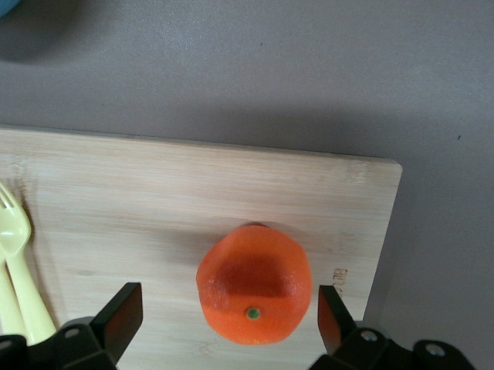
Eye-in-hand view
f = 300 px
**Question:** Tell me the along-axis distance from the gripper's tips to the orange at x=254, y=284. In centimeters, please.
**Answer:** Still 0.8 centimeters.

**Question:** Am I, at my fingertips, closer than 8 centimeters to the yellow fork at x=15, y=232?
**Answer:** no

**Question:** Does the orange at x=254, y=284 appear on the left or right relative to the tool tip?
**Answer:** I'm going with right.

